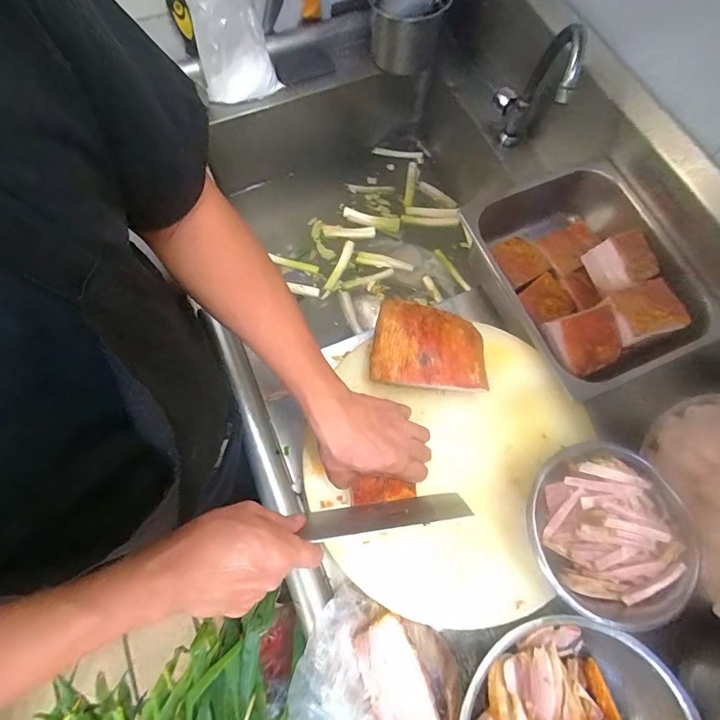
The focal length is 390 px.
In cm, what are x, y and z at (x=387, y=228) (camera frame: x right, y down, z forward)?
(6.3, -30.0, 89.6)

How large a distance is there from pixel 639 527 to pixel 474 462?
175 millimetres

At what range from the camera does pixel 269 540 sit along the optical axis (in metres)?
0.321

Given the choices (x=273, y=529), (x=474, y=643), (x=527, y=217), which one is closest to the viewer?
(x=273, y=529)

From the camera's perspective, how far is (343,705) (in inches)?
15.69

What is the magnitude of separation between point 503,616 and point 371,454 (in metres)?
0.236

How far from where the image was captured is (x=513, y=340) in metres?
0.528

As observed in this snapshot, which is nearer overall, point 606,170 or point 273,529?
point 273,529

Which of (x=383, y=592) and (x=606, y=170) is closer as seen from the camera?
(x=383, y=592)

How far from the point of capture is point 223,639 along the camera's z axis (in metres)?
0.548

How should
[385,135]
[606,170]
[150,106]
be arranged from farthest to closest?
[385,135]
[606,170]
[150,106]

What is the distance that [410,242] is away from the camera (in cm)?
88.7

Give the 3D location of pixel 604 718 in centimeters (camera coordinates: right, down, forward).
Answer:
(27.5, 40.4, 44.4)

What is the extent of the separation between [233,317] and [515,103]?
2.118 ft

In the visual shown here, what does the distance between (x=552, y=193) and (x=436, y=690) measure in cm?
73.2

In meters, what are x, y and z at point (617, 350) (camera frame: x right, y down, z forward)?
(0.351, -0.013, 0.537)

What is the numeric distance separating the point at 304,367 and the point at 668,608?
41.9cm

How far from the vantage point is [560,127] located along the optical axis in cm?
64.1

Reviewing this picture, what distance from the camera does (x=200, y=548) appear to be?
30.1cm

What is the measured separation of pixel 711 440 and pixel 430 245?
60.5 centimetres

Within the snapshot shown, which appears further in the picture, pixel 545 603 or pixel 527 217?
pixel 527 217

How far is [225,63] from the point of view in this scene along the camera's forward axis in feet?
2.341

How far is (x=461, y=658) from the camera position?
1.572 ft
